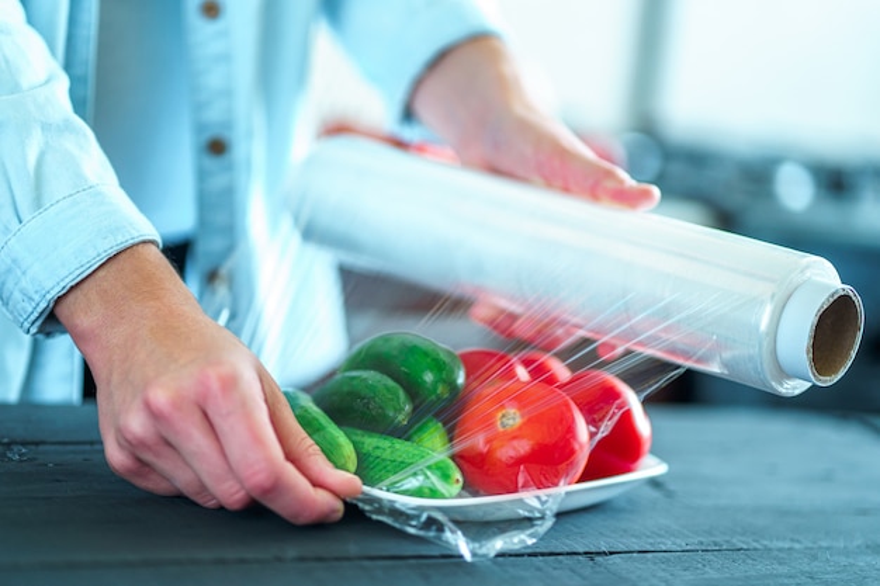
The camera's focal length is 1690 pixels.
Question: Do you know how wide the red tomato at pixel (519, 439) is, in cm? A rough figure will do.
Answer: 6 centimetres

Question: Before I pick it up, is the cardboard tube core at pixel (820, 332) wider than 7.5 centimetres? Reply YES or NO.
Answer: NO

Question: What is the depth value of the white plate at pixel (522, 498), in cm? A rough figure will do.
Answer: 78 centimetres

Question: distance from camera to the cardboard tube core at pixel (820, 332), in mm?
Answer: 791 millimetres

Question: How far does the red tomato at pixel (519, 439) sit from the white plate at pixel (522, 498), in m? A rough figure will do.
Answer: 0.03 metres

